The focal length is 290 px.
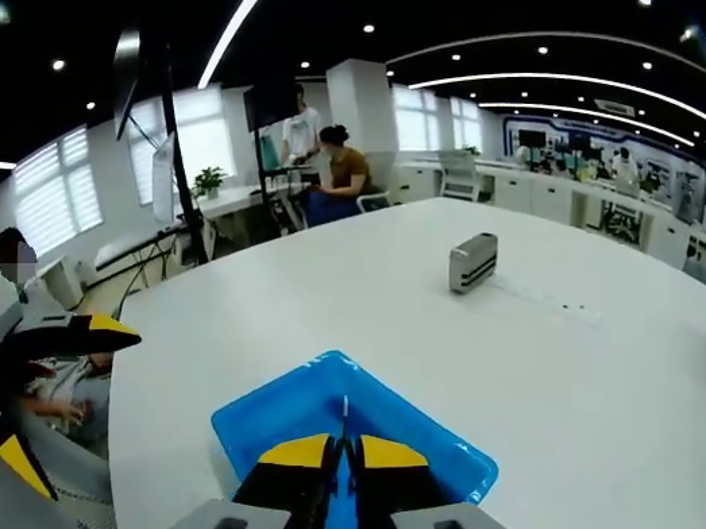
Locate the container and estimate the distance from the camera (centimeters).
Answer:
(285, 419), 20.9 centimeters

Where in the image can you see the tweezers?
(344, 419)

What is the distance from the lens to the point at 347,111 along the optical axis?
11.743 ft

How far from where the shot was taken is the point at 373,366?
0.936ft

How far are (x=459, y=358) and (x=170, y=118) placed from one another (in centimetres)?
92.8

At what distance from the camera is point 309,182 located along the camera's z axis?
225.4 cm

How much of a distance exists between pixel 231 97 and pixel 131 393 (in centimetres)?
449.8

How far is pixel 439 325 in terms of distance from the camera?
338mm

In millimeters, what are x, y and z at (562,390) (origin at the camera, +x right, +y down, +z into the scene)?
(214, 118, 210)

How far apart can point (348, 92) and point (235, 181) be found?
207.5 cm

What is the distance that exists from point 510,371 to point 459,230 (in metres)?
0.50

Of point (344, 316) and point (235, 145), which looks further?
point (235, 145)

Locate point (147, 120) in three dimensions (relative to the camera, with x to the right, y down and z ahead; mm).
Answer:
(-2819, -2152, 2877)

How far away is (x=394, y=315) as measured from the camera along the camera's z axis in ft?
1.22

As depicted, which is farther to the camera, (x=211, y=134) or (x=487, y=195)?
(x=211, y=134)

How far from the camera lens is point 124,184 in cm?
293.8

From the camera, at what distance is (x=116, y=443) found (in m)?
0.17

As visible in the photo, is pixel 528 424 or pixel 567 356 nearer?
pixel 528 424

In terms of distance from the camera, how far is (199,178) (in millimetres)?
2646
